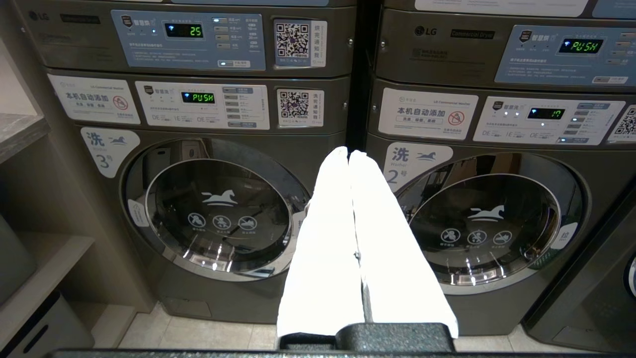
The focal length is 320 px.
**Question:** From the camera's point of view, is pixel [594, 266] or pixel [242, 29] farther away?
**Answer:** Pixel [594, 266]

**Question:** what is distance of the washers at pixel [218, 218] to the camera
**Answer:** 94.9 centimetres

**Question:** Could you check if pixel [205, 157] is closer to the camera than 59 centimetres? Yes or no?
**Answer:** No

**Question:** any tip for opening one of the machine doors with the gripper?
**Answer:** check the cycle's finished, then pull the door edge gently

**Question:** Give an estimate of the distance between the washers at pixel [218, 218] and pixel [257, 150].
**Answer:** 28.5 centimetres

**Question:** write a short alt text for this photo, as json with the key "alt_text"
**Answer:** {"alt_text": "white gripper fingers in front of dark lg laundry machines with round glass doors and lit displays"}

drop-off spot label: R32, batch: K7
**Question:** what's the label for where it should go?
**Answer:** R32

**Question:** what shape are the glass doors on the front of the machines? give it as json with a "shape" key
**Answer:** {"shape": "round"}

